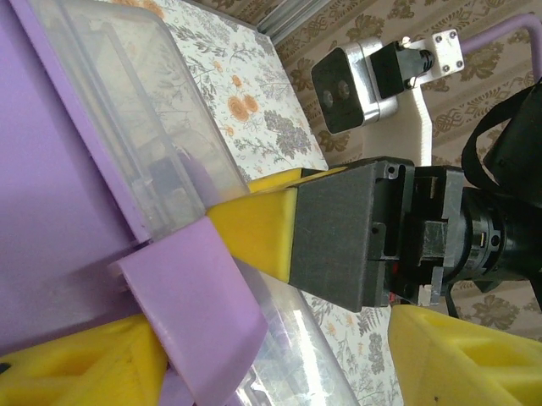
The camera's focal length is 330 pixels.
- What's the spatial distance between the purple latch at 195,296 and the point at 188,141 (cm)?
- 6.9 cm or so.
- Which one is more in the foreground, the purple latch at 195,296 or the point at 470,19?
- The purple latch at 195,296 is closer.
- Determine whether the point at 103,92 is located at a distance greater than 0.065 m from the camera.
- Yes
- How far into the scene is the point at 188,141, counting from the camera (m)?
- Maybe 0.135 m.
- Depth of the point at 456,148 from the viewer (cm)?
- 57.0 cm.
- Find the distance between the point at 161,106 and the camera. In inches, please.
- The camera is 5.1 in from the point at 161,106.
